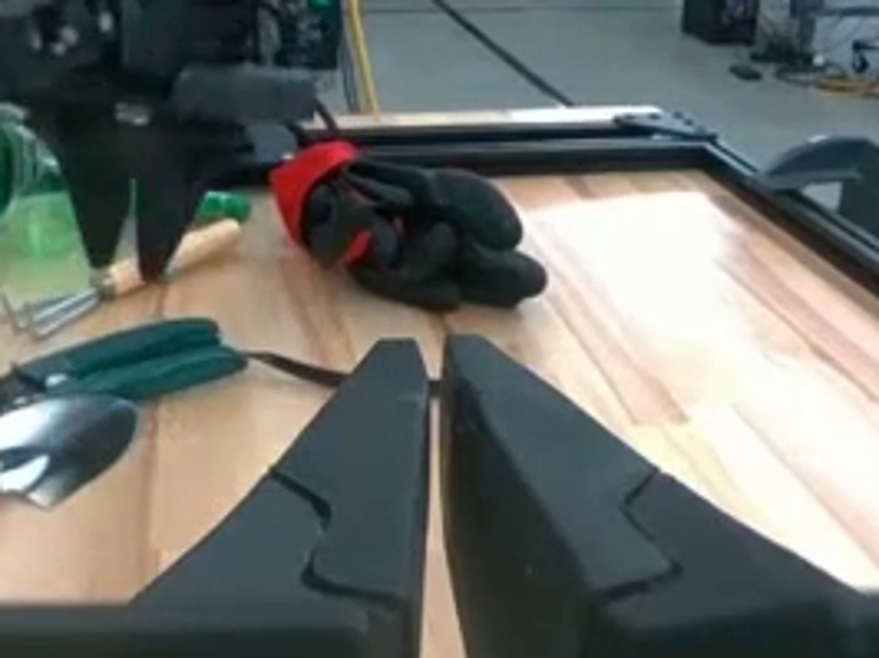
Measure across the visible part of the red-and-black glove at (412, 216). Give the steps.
Actual span ≈ 7.3 cm
Edge pixels: (392, 298), (424, 170)
Span in the image = √((424 - 392)² + (298 - 170)²) = 132 px
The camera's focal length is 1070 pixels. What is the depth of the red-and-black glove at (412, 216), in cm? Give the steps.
Depth = focal length · actual span / span in the image = 1070 · 7.3 / 132 = 59.2 cm
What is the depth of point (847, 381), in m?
0.498
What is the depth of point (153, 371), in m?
0.482
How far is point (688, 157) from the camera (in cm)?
80.1
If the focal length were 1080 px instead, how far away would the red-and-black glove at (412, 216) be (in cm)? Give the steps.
Depth = focal length · actual span / span in the image = 1080 · 7.3 / 132 = 59.7 cm
